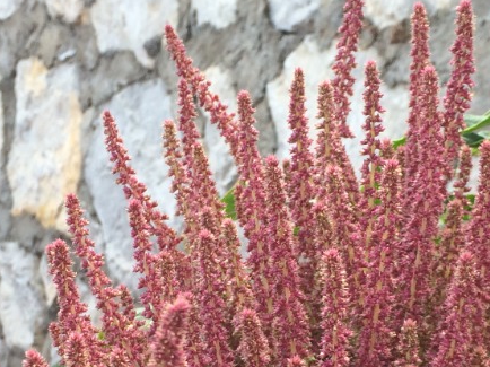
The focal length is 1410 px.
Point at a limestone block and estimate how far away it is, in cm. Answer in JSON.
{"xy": [145, 159], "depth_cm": 175.3}
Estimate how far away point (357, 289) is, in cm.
80.4
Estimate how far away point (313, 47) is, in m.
1.522
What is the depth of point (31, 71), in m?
1.993
